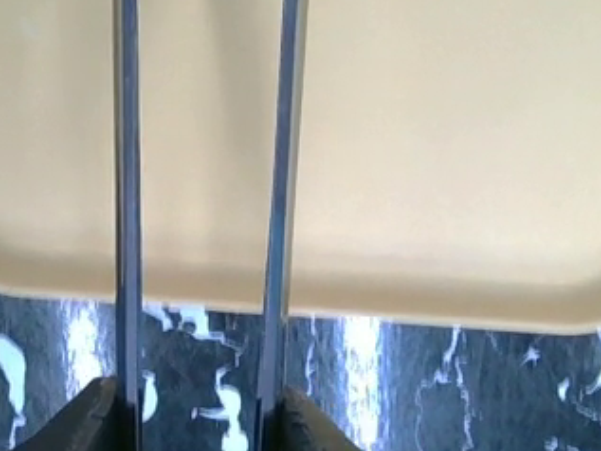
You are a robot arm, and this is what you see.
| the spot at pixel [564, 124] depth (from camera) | 21.2 cm. |
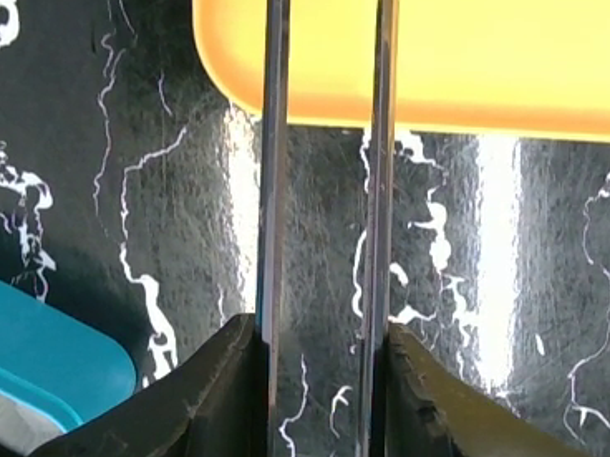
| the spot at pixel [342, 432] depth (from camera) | 29.9 cm. |
